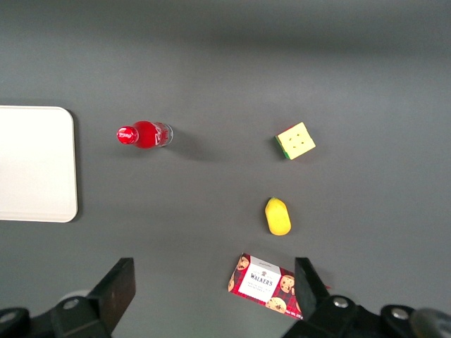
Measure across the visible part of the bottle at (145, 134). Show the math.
Physical size ≈ 4.7 cm
Edge pixels: (145, 121), (145, 148)
Apparent size = 148 − 121 = 27 px
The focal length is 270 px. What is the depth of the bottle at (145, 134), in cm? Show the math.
Distance from the camera = focal length × physical size ÷ apparent size = 270 × 4.7 ÷ 27 = 47.0 cm
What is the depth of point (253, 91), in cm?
58.0
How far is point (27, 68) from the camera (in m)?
0.59
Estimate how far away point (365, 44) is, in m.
0.56
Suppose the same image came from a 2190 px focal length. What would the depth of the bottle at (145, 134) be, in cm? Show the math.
Distance from the camera = focal length × physical size ÷ apparent size = 2190 × 4.7 ÷ 27 = 381.2 cm
